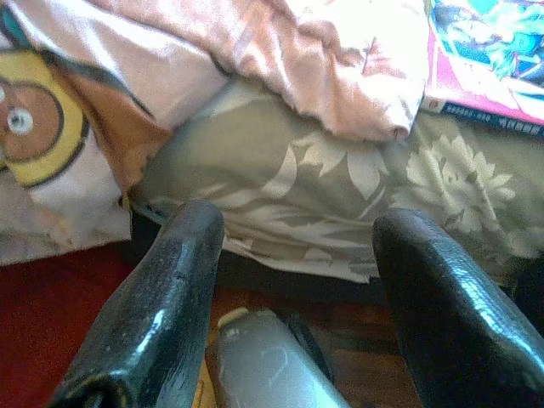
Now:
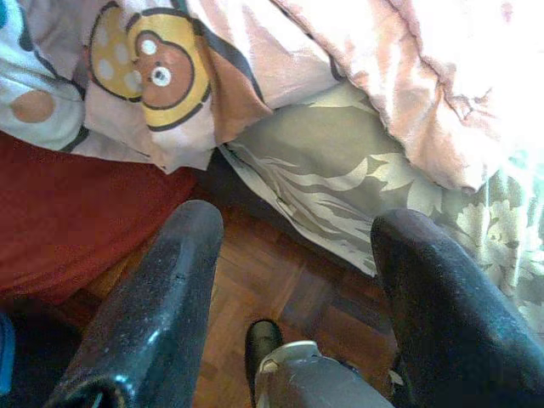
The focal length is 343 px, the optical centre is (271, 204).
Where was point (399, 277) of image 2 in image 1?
on the gripper
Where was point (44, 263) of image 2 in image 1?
out of view
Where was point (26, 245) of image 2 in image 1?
out of view
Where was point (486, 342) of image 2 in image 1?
on the gripper
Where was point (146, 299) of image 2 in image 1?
on the gripper
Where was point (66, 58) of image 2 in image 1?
out of view
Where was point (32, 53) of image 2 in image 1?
out of view
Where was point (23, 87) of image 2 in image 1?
out of view
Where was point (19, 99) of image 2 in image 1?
out of view
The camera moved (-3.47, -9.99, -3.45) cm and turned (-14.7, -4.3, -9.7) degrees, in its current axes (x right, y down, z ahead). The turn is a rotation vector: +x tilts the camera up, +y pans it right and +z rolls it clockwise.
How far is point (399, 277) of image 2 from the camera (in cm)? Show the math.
Match in image 1: it moves with the camera, so can't triangulate
Depth ≈ 8.4 cm
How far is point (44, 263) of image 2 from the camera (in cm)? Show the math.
Match in image 1: out of view, so can't triangulate
Depth ≈ 46.8 cm
